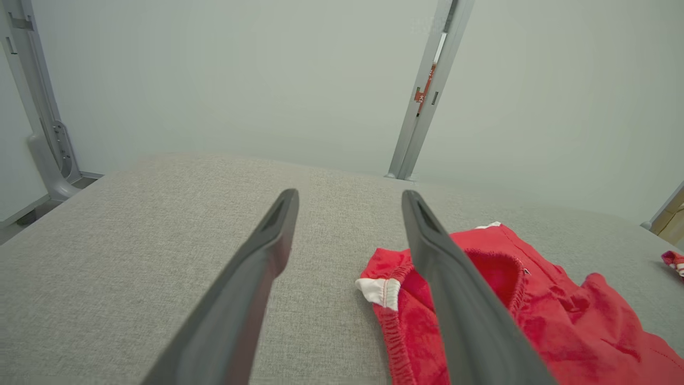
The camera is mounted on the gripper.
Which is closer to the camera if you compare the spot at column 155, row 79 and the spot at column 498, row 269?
the spot at column 498, row 269

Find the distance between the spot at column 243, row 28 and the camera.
613 mm

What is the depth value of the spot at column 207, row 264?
243 mm

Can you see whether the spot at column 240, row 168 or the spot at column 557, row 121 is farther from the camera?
the spot at column 557, row 121

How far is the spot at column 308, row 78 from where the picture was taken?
669 mm

